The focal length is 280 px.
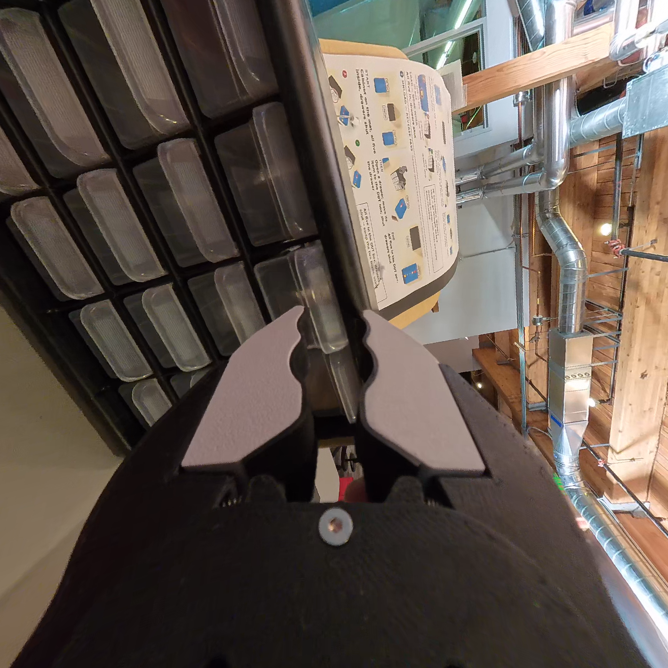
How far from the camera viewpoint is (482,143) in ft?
10.773

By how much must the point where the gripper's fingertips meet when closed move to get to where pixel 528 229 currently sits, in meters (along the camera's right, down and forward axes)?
(2.665, -1.424, 3.701)

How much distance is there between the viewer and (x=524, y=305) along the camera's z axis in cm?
437.2

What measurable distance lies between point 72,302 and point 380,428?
0.704 ft

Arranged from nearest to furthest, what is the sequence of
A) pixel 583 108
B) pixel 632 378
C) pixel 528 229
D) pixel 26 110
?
pixel 26 110 < pixel 583 108 < pixel 632 378 < pixel 528 229

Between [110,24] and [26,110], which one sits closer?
[110,24]

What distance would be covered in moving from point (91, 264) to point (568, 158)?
3.417 metres

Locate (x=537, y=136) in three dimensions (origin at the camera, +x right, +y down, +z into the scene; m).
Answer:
(1.835, -1.788, 2.533)

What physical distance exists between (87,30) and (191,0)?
0.049 meters

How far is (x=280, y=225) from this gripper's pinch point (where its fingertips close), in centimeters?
5.4

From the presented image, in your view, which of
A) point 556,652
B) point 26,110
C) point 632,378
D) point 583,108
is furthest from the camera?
point 632,378

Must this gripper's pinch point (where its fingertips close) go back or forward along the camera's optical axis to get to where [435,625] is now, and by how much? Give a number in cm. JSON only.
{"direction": "back", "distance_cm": 10.4}

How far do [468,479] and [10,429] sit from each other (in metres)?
0.242

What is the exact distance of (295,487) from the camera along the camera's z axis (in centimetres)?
22.2

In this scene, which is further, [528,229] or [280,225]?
[528,229]

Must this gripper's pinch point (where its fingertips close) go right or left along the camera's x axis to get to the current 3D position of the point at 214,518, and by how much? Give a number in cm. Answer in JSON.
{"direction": "left", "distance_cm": 2.2}

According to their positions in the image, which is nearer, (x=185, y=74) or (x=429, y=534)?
(x=429, y=534)

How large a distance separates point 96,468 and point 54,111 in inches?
8.53

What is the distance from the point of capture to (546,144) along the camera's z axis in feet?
7.900

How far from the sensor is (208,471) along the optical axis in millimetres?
62

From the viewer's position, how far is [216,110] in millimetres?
128

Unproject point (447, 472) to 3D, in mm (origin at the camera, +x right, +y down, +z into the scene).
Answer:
(25, 31, 62)

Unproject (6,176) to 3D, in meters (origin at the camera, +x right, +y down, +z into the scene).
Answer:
(-0.166, -0.080, 0.142)

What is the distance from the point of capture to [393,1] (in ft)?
12.205

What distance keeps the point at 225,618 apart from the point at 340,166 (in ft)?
0.503

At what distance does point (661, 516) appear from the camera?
317.6cm

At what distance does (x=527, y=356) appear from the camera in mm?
4845
